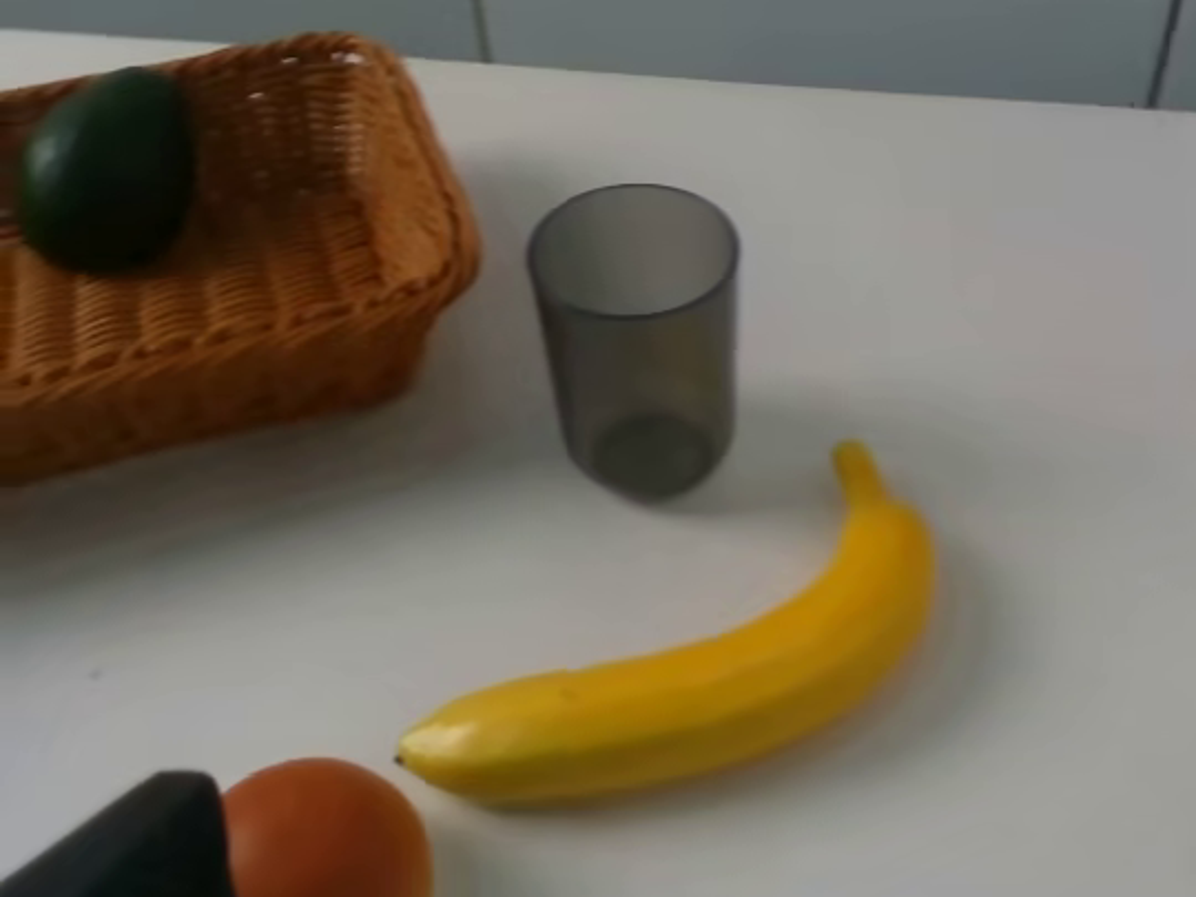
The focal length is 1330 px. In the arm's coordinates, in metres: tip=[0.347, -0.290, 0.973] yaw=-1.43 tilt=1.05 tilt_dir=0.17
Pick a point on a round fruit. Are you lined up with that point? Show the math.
Round fruit: pixel (335, 867)
Spot straight below the gripper: below the picture
Error right in the picture ≈ -0.110 m
Error up in the picture ≈ 0.081 m
Picture right, in the arm's axes = (cos(yaw), sin(yaw)) = (cos(-1.43), sin(-1.43)) = (0.140, -0.990)
Picture up, in the arm's axes = (-sin(yaw), cos(yaw)) = (0.990, 0.140)
Move = error right × picture right + error up × picture up = -0.110 × (0.140, -0.990) + 0.081 × (0.990, 0.140) = (0.065, 0.120) m
New position = tip + move = (0.347, -0.290) + (0.065, 0.120) = (0.412, -0.170) m
Distance to move = √(0.065² + 0.120²) = 0.136 m
Lined up (within 0.02 m)? 0.136 ≥ 0.02, so no
